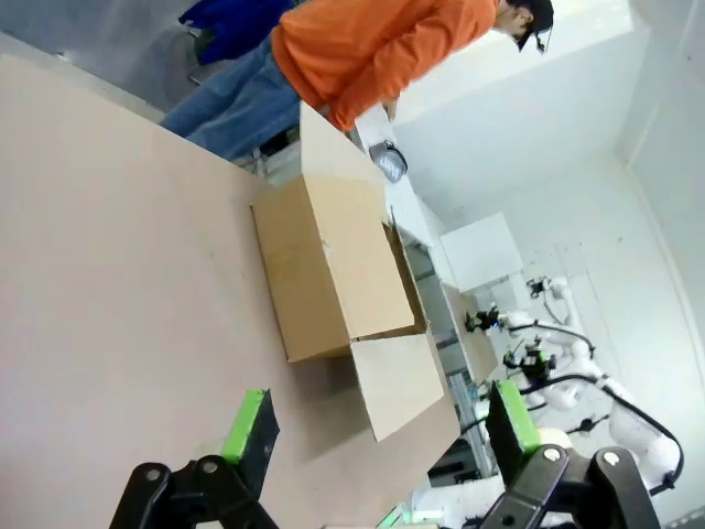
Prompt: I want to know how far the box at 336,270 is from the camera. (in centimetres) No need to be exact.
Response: Approx. 52 centimetres.

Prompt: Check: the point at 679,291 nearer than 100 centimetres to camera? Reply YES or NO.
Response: NO.

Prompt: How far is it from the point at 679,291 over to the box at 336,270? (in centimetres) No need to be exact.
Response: Approx. 320 centimetres.

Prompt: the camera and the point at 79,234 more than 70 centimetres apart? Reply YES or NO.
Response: NO.

